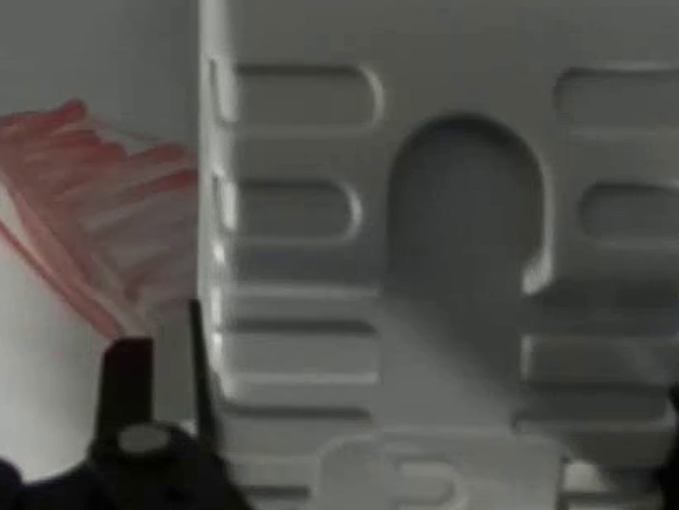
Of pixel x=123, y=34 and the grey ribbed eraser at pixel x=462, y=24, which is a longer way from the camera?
Pixel x=123, y=34

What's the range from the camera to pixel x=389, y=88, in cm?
13.4 cm

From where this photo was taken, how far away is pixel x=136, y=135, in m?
0.190 m

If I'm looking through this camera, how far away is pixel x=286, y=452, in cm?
14.2 cm

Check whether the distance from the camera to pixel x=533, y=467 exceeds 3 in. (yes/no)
Yes

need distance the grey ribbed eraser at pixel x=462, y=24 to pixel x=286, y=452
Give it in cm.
5.3 cm

